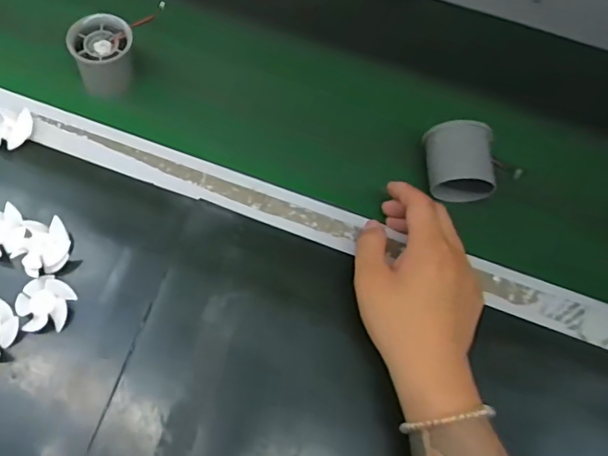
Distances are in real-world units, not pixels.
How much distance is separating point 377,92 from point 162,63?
301mm

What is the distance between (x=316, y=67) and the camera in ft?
2.12

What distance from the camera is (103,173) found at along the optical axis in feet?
1.35

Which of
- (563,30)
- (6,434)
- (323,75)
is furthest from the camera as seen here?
(323,75)

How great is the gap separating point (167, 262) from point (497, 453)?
0.25 m

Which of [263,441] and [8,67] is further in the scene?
[8,67]

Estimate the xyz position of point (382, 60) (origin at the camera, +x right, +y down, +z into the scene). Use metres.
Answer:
(0.094, -0.205, 0.613)

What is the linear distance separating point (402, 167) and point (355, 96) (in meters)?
0.12

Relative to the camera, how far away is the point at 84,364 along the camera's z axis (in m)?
0.36

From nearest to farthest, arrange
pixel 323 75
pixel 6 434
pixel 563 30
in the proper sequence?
1. pixel 6 434
2. pixel 563 30
3. pixel 323 75

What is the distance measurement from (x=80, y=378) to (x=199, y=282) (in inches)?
4.32

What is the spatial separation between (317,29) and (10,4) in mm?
435

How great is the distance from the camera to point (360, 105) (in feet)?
2.02

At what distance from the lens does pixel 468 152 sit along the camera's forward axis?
0.43 metres

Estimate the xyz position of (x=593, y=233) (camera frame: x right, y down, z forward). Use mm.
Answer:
(405, 1, 795)

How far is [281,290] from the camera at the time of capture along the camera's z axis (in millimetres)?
407

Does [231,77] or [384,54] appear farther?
[231,77]

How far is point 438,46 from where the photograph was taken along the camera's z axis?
23.03 inches

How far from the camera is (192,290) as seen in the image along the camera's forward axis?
1.296ft

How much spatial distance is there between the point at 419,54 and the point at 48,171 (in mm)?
430

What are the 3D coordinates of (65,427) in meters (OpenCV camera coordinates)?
(-0.167, 0.138, 0.347)

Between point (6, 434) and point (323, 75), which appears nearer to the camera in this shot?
point (6, 434)

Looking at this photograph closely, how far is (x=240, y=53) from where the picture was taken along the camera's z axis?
66.9 cm
